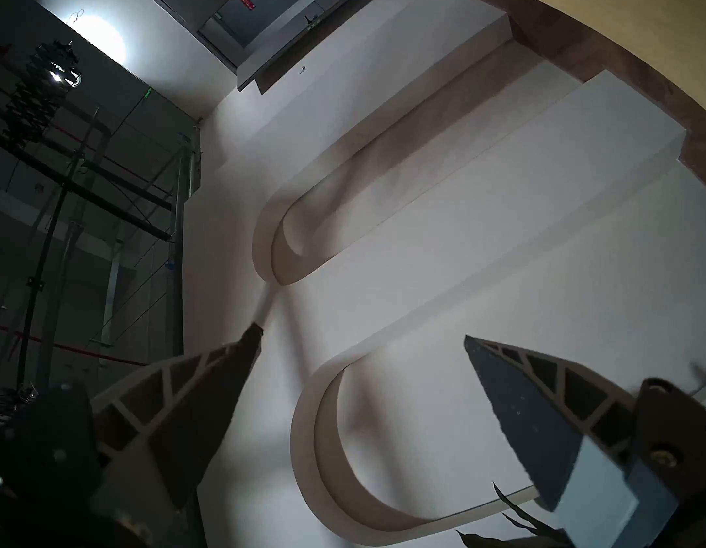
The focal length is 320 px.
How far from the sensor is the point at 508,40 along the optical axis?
1738 millimetres

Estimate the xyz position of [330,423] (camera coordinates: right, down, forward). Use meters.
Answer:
(-0.120, 0.764, 1.622)

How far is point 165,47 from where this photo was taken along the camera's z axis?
3202 mm

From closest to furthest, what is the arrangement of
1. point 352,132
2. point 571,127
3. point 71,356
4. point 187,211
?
1. point 571,127
2. point 352,132
3. point 187,211
4. point 71,356

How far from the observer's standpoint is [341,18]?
2.949 meters

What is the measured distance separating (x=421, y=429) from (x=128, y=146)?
6.142 metres

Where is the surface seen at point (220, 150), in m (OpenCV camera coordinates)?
(-1.494, -1.375, 3.423)

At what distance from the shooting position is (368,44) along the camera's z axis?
2236mm

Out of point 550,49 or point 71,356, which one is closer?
point 550,49

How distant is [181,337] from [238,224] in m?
0.935

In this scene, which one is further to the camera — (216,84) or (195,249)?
(216,84)

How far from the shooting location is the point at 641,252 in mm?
1081

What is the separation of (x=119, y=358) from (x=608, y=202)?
4.776 meters

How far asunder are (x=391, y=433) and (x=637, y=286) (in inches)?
47.51

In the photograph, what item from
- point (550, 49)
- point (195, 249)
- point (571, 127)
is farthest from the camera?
point (195, 249)

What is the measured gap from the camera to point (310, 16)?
3.006 meters

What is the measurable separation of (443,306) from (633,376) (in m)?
0.789

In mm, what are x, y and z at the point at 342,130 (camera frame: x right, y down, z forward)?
(-76, -951, 2031)

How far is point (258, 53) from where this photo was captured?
3355 millimetres

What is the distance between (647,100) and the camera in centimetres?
102.8

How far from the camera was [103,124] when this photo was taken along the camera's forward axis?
4.533m

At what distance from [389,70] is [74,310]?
4381mm

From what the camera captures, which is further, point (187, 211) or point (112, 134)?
point (112, 134)
